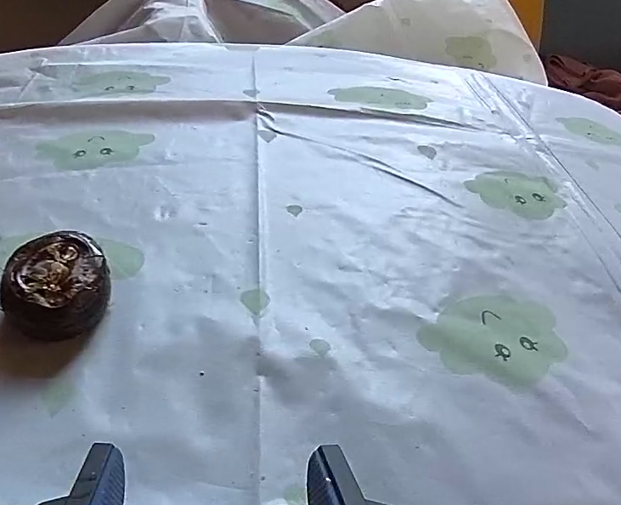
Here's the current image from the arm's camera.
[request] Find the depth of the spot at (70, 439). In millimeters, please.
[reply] About 134 millimeters
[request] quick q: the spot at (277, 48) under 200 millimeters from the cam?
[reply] No
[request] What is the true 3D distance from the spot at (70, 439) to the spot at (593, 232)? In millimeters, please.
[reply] About 270 millimeters
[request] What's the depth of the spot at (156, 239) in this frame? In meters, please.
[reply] About 0.212 meters
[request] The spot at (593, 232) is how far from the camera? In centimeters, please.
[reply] About 26.1 centimeters
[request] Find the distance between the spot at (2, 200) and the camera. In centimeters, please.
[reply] About 22.5 centimeters
